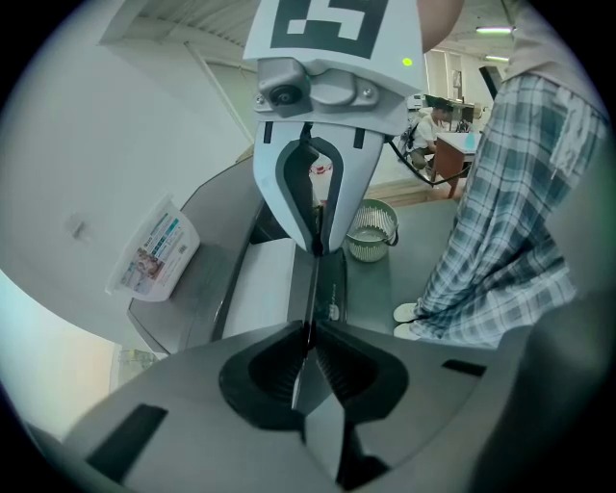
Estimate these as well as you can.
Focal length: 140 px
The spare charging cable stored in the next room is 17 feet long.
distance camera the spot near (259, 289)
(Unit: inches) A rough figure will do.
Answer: About 6in.
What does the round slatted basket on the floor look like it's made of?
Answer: It looks like it's made of plastic.
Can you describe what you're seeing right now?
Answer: I see a gripper up close in an indoor room, with a white labelled container on a dark grey surface to the left, a basket on the floor, a person standing on the right and someone else in the background.
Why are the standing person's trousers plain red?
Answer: They aren't; they're plaid, in bluish-green and white.
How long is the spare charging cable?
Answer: 17 feet.
